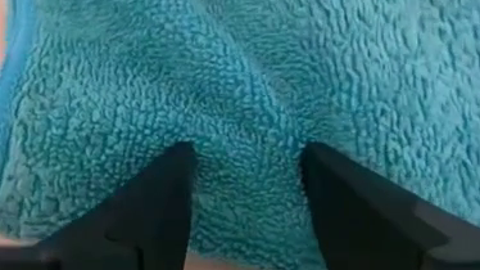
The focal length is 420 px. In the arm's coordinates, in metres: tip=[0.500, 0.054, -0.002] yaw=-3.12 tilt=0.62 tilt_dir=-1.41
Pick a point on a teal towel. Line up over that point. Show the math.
Teal towel: at (247, 147)
Spot straight below the gripper: (244, 172)
Gap right in the image ≈ 0.001 m
Gap up in the image ≈ 0.006 m
Image right, in the arm's axes = (cos(yaw), sin(yaw)) = (cos(-3.12), sin(-3.12)) = (-1.000, -0.022)
Image up, in the arm's axes = (-sin(yaw), cos(yaw)) = (0.022, -1.000)
Move = gap right × image right + gap up × image up = 0.001 × (-1.000, -0.022) + 0.006 × (0.022, -1.000) = (-0.001, -0.006) m
Goal = tip + move = (0.500, 0.054) + (-0.001, -0.006) = (0.499, 0.048) m
Distance to move = √((-0.001)² + (-0.006)²) = 0.006 m
Lined up already (within 0.02 m)? 0.006 < 0.02, so yes
